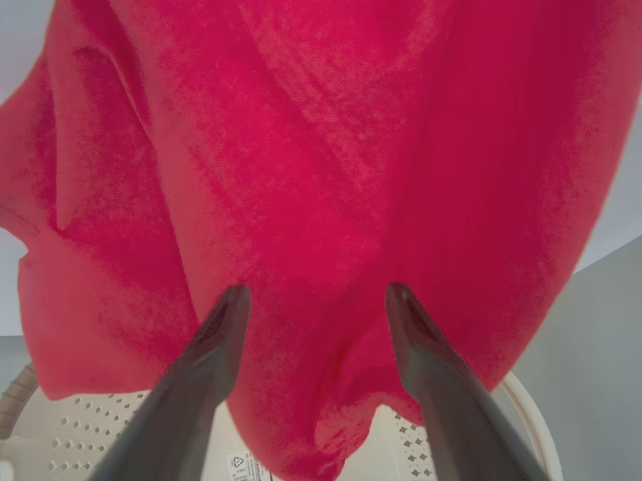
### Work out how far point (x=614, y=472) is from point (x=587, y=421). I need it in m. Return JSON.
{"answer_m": 0.054}

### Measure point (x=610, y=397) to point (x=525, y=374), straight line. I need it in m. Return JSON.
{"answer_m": 0.111}

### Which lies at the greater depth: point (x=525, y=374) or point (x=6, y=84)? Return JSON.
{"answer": "point (x=525, y=374)"}

